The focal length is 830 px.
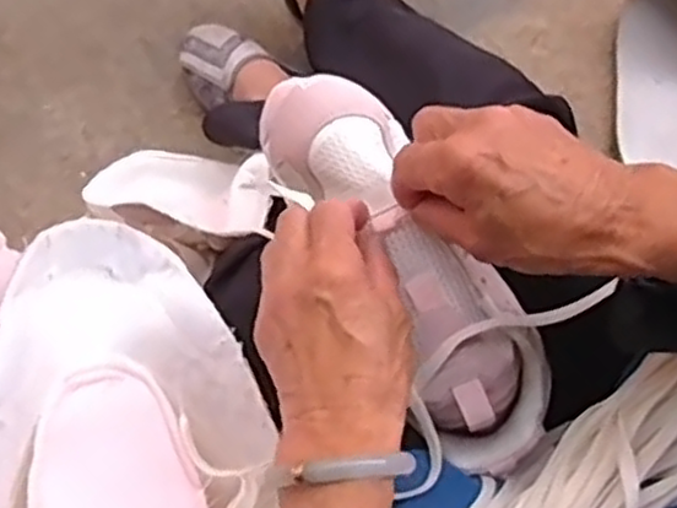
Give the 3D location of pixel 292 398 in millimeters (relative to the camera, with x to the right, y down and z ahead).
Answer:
(-21, 65, 378)

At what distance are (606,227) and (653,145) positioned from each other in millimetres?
557

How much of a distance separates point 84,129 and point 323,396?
616 mm

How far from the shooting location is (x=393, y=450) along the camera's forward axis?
361 millimetres

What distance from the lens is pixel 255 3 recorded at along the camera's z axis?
918 millimetres

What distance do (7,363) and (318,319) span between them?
144mm

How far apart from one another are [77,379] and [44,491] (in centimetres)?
5.7

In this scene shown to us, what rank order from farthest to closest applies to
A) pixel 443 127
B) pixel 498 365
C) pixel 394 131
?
pixel 394 131, pixel 498 365, pixel 443 127

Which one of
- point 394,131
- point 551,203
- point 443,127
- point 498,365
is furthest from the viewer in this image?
point 394,131

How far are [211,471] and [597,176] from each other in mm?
236

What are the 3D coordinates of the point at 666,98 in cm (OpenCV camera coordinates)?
(34.5, -16.3, 86.6)

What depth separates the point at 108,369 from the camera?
43.3 centimetres

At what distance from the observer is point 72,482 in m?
0.404

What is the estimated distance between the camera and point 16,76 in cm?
90.6

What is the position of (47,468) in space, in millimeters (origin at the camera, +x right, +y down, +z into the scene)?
(-140, 103, 404)

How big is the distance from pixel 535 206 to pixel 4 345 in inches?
9.75

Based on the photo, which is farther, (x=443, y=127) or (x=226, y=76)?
(x=226, y=76)

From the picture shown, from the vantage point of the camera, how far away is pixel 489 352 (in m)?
0.437

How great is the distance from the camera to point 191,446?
0.425 metres

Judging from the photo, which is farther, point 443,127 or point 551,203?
point 443,127

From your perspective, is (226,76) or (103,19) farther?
(103,19)

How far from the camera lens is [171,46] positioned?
0.911m

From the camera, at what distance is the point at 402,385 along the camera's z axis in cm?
37.5
